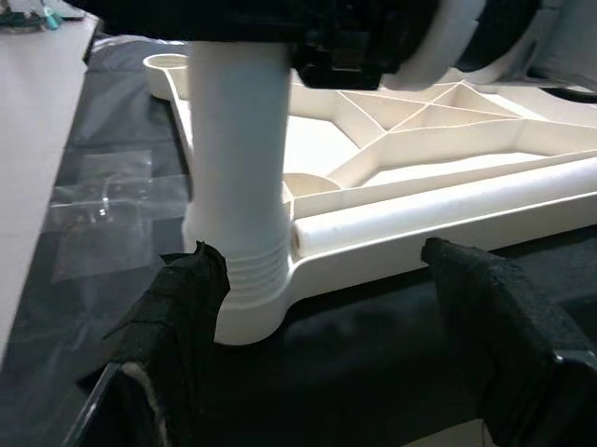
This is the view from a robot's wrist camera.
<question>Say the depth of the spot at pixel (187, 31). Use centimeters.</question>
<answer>8.3 cm</answer>
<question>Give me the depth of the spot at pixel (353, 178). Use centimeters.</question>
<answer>28.5 cm</answer>
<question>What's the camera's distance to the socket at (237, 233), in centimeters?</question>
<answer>14.4 cm</answer>
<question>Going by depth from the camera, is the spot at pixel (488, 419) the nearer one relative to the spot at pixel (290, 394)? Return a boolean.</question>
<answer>True</answer>
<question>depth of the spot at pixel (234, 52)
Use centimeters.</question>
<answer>10.3 cm</answer>
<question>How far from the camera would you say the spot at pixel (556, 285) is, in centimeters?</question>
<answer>21.5 cm</answer>
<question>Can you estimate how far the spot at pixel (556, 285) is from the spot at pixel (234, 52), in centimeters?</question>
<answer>21.5 cm</answer>
